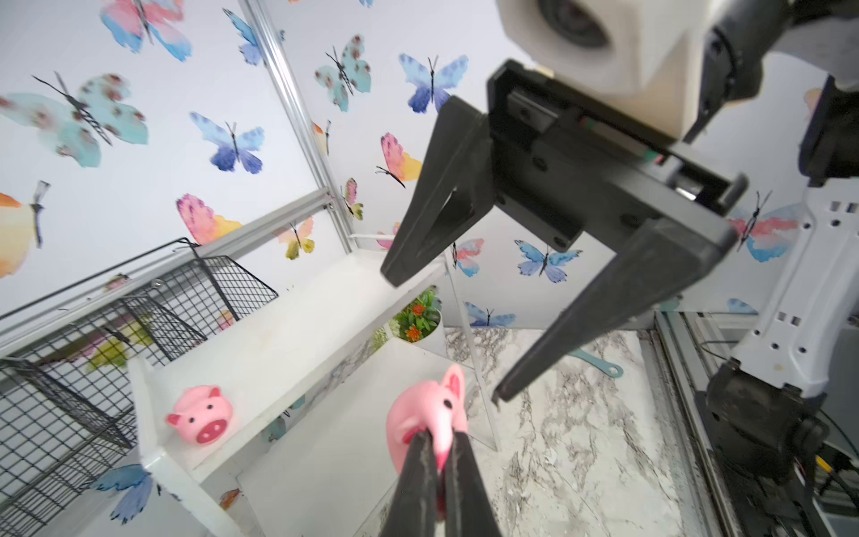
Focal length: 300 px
[request] If the aim is to nudge the potted plant @ (x=416, y=323) so it ends up nearer the small pink pig @ (x=201, y=415), should the gripper contact the potted plant @ (x=416, y=323) on its right or left side from the camera's perspective?
A. left
B. right
[reply] B. right
[request] To bring the potted plant @ (x=416, y=323) into the middle of the view after focusing on the small pink pig @ (x=201, y=415), should I tell the operator to pan right or left?
A. right
B. left
[reply] A. right
[request] With equal real widths, which would appear wider in the image: the potted plant @ (x=416, y=323) or the small pink pig @ (x=201, y=415)?
A. the small pink pig
B. the potted plant
[reply] A. the small pink pig
[request] With view-space z negative in front of the camera, would the small pink pig @ (x=201, y=415) or the potted plant @ (x=416, y=323) have a z of smaller magnitude? Select the small pink pig @ (x=201, y=415) or the potted plant @ (x=416, y=323).
A. the small pink pig
B. the potted plant
[reply] A. the small pink pig
